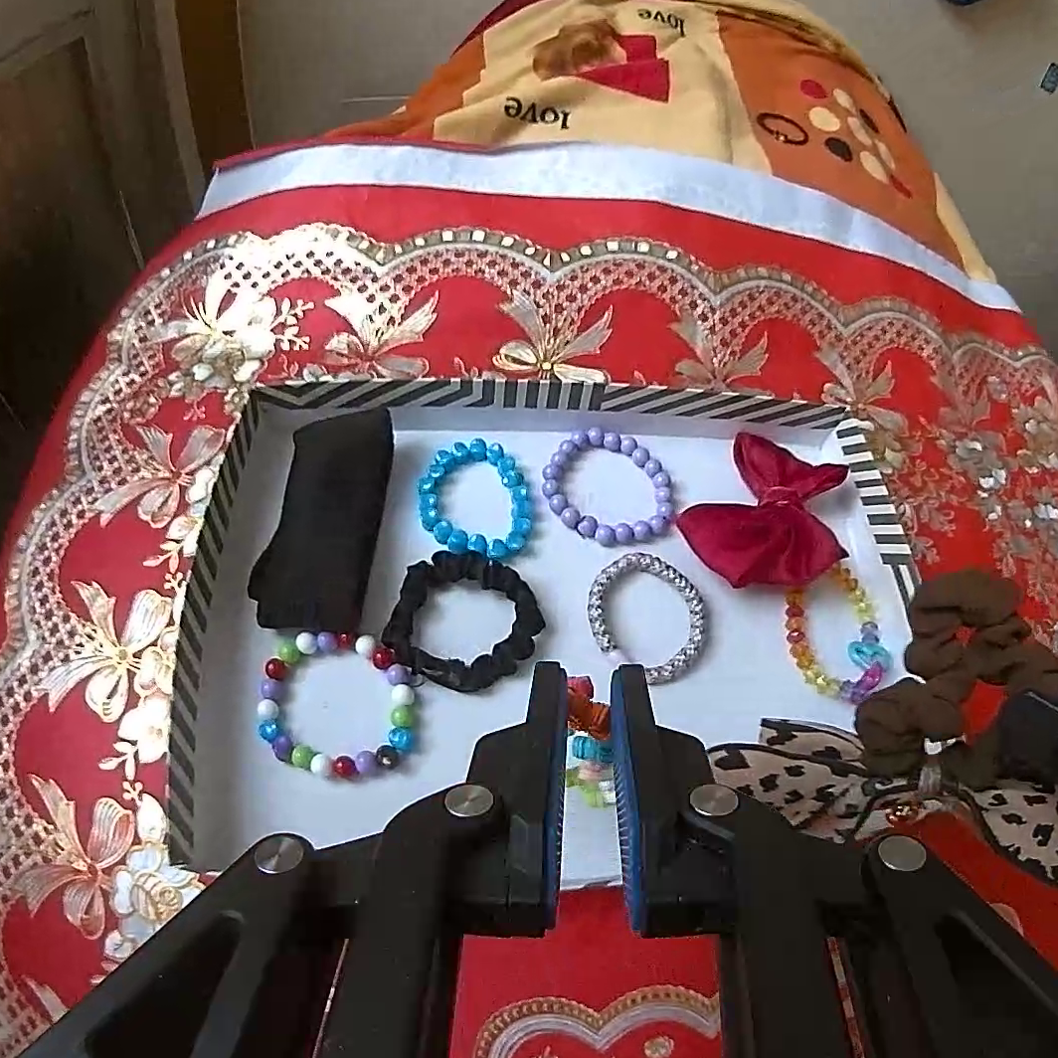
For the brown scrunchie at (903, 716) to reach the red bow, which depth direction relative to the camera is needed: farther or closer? farther
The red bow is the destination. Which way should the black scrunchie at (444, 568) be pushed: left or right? right
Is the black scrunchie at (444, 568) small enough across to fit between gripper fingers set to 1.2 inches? no
